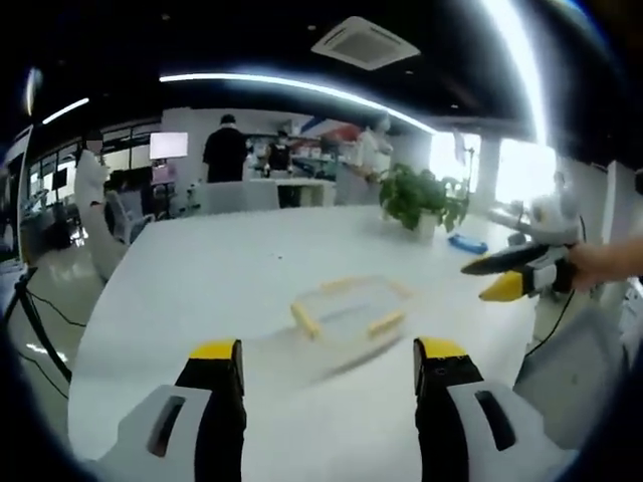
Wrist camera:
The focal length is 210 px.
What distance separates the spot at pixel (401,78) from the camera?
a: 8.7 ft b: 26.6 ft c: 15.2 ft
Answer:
a
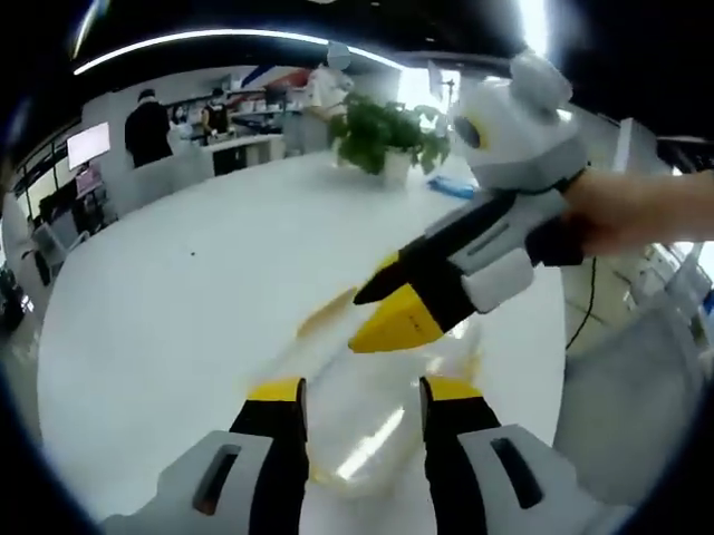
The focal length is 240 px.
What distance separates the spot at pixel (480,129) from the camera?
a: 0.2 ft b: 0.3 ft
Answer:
b
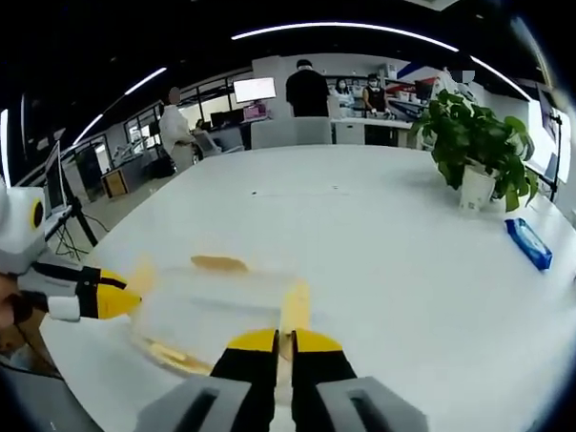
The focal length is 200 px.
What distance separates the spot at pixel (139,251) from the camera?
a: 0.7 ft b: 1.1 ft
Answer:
b
